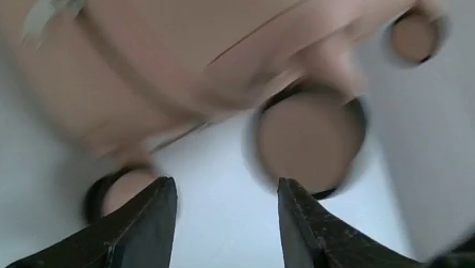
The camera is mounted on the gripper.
Hit the corner caster wheel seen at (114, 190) from its left side, as seen in the image: would it move toward the picture's middle? -> yes
After a horizontal flip of this frame, like a selfie preview, where would the corner caster wheel appear: left or right? -> right
